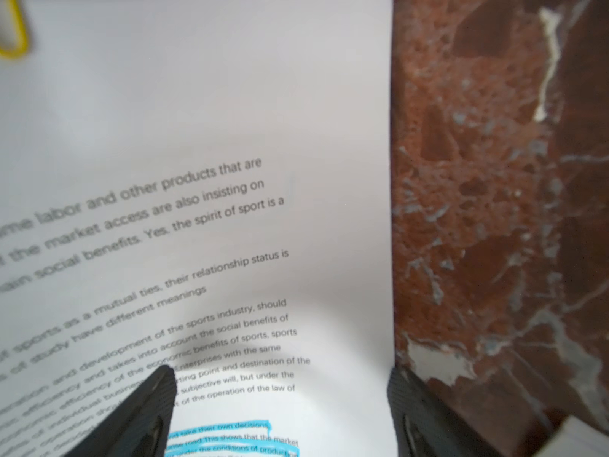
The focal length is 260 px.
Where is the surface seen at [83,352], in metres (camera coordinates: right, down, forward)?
(-0.080, 0.042, 0.085)

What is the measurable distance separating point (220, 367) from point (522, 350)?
10.5 centimetres

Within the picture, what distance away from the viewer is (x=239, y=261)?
9.2cm

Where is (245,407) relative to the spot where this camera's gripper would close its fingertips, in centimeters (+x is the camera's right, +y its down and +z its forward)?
(-1.7, 2.0, 1.3)

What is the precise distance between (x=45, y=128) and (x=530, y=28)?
0.449ft

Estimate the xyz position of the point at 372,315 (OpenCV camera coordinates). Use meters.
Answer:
(0.024, 0.030, 0.097)

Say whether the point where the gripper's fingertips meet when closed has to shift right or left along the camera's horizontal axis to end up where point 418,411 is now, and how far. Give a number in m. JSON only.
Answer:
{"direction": "right", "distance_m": 0.042}

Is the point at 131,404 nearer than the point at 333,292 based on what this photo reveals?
Yes

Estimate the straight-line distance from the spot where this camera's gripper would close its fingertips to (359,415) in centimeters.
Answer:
3.6

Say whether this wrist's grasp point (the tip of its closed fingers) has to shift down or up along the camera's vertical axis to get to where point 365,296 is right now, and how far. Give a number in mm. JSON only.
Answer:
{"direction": "up", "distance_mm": 28}

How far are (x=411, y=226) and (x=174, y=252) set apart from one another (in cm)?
8.2

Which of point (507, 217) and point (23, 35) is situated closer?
point (23, 35)

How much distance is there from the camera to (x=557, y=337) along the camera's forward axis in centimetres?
8.7

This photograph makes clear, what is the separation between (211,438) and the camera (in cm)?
11.2

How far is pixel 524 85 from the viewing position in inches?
3.13

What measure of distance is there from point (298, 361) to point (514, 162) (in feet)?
0.313

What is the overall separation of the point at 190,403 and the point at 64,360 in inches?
1.92

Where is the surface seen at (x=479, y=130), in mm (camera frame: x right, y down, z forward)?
(52, -28, 83)

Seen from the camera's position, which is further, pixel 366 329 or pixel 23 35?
pixel 366 329

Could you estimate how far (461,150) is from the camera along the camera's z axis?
85 mm

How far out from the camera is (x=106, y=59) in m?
0.064

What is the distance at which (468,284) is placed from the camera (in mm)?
90

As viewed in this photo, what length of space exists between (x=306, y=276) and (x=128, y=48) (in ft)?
0.272

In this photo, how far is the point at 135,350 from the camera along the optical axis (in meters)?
0.091

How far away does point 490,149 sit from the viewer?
83 millimetres
